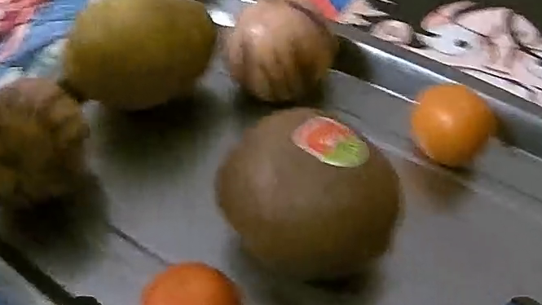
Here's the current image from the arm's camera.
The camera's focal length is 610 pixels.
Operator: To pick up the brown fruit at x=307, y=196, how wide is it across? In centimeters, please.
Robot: 6.2cm
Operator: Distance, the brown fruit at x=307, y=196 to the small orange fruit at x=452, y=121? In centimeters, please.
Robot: 8.3cm
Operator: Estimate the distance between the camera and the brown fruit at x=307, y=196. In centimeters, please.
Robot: 19.2cm
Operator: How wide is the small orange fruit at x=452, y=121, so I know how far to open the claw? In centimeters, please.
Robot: 3.4cm
